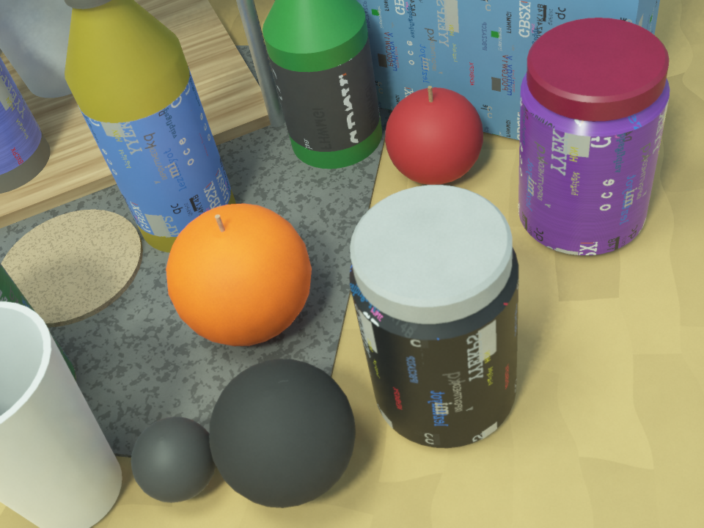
The distance from the ball located at (281, 433) to the jar located at (438, 312) is 3.4 in.
The distance from the camera to the jar located at (438, 312) is 12.5 in.
Of the ball located at (281, 433) and the coaster located at (75, 264), the shallower in depth is the ball.
The spot at pixel (440, 77) appears at a camera distance of 20.6 in.
The range from the camera to the spot at pixel (316, 468) is 13.8 in.
Measured point to point, the spot at pixel (664, 455) and the coaster located at (75, 264) are 13.8 in apart.
The direct distance between the spot at pixel (440, 77) and the spot at pixel (334, 449) works out to 10.5 in.
